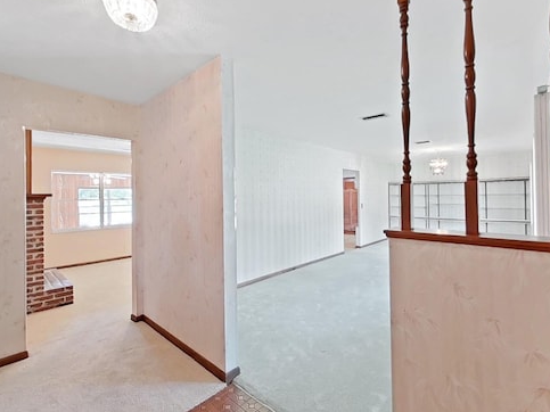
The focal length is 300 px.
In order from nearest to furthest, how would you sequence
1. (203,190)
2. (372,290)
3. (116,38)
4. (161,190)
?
(116,38), (203,190), (161,190), (372,290)

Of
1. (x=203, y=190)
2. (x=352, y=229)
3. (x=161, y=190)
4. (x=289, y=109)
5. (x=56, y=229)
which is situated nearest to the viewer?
(x=203, y=190)

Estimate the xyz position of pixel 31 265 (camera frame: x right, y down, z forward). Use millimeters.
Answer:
(-2823, 686, 3404)

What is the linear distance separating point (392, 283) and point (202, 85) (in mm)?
1939

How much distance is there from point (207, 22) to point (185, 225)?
1.53 metres

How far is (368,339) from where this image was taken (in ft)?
8.98

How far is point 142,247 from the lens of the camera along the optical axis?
3175mm

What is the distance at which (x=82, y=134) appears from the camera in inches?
107

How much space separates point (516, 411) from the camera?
0.94 m

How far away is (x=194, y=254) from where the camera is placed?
240 centimetres

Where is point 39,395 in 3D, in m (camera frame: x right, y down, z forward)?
(-1.55, 1.24, 1.97)

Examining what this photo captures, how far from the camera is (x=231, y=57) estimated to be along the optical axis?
6.95 feet

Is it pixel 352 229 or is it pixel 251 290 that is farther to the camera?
pixel 352 229

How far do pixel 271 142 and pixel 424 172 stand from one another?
5.59 meters

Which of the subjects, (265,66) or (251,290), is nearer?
(265,66)

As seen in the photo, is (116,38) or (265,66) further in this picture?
(265,66)

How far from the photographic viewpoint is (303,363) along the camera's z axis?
7.75 ft

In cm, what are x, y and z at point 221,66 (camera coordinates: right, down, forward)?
(-39, -101, 209)

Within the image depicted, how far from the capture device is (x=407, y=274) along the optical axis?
1164mm

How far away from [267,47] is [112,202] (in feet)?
17.6

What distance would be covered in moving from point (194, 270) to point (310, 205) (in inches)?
140

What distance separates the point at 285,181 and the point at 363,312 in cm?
247

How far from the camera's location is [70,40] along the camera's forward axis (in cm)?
184
